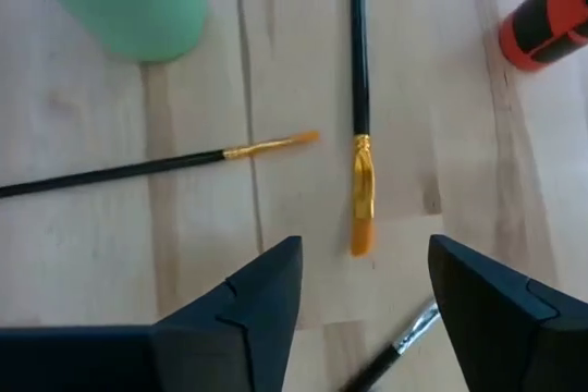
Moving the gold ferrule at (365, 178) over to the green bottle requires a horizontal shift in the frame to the left.
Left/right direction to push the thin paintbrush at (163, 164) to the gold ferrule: right.
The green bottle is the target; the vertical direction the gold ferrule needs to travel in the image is up.
